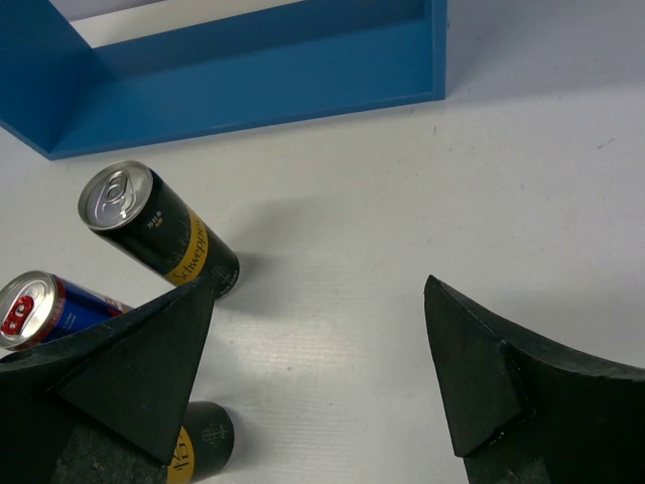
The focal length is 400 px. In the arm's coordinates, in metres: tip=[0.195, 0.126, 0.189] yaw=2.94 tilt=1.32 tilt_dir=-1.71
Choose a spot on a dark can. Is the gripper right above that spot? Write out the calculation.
Dark can: pixel (128, 207)
Where the gripper would land: (383, 361)
Offset right in the picture ≈ -0.137 m
Offset up in the picture ≈ 0.077 m
Picture right, in the arm's axes = (cos(yaw), sin(yaw)) = (cos(2.94), sin(2.94)) = (-0.980, 0.200)
Picture up, in the arm's axes = (-sin(yaw), cos(yaw)) = (-0.200, -0.980)
Move = offset right · picture right + offset up · picture up = -0.137 · (-0.980, 0.200) + 0.077 · (-0.200, -0.980) = (0.119, -0.103) m
New position = tip + move = (0.195, 0.126) + (0.119, -0.103) = (0.314, 0.023) m
Distance to move = √(0.119² + (-0.103)²) = 0.157 m
Lined up (within 0.02 m)? 0.157 ≥ 0.02, so no
